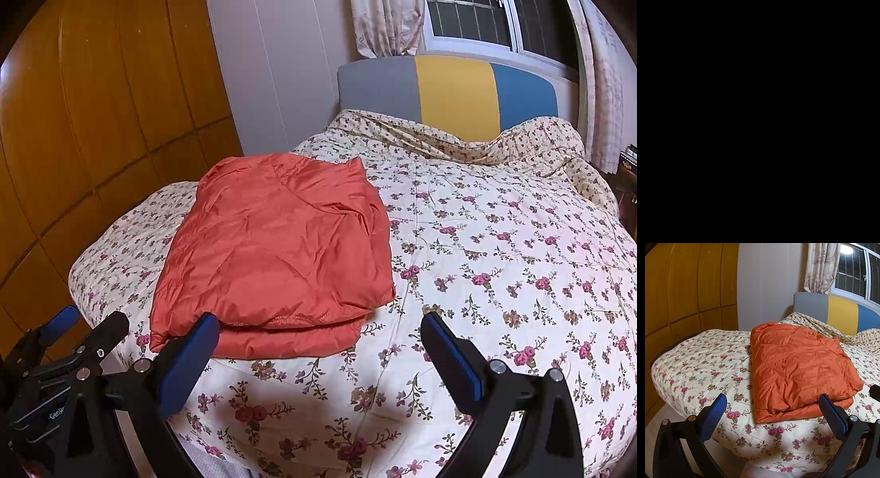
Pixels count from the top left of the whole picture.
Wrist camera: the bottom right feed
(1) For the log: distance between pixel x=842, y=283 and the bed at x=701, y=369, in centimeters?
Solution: 191.0 centimeters.
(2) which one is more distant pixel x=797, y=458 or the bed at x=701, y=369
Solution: The bed at x=701, y=369.
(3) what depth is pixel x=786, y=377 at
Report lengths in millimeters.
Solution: 210 millimeters.
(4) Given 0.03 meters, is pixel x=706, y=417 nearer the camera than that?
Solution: No.
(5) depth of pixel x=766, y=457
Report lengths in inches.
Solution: 6.2 inches.
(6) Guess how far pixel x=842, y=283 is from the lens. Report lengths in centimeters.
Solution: 102.2 centimeters.
